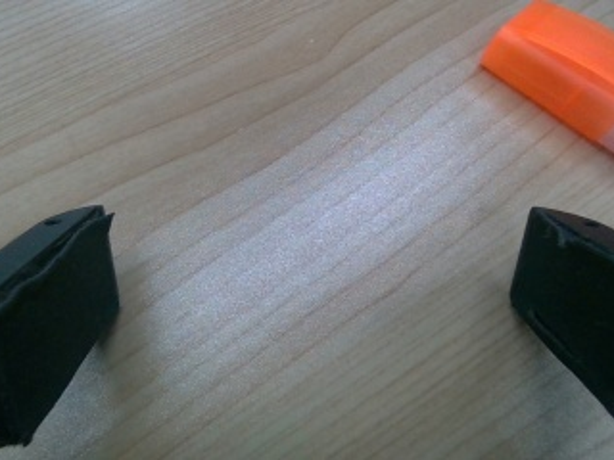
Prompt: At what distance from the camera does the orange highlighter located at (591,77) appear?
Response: About 110 millimetres

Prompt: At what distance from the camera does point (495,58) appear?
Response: About 122 millimetres

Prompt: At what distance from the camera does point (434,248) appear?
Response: About 104 millimetres

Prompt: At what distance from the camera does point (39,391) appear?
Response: About 63 millimetres

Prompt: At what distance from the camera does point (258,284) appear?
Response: About 97 millimetres

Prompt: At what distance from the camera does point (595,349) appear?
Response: About 72 millimetres

